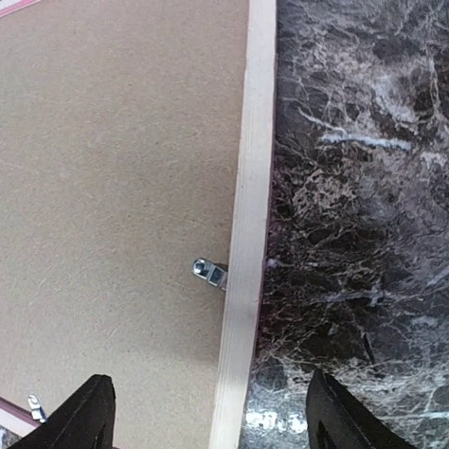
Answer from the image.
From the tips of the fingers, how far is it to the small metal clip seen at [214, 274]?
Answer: 5.8cm
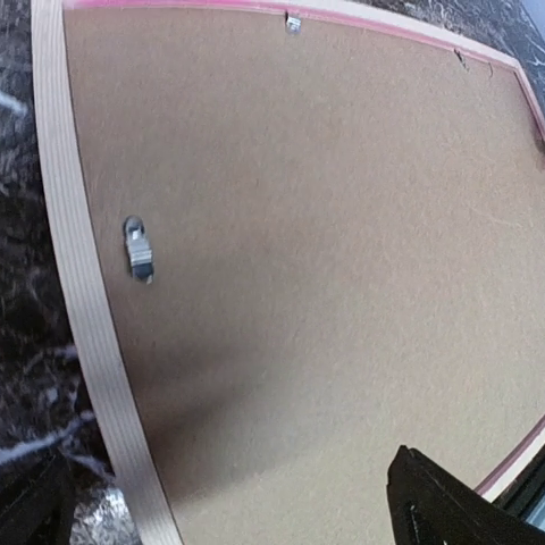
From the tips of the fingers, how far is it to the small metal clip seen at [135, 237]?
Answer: 9.0cm
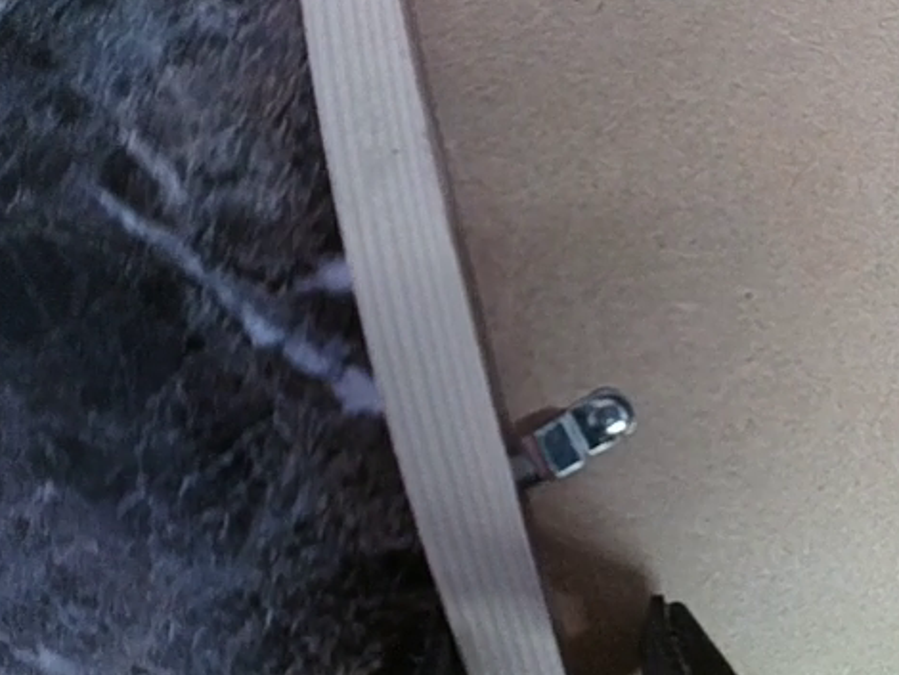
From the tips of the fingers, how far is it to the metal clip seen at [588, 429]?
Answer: 3.3cm
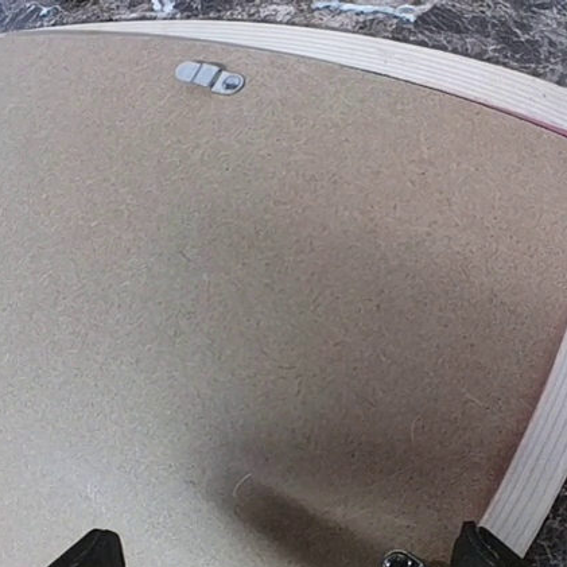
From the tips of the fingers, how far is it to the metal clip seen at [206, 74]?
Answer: 15.3cm
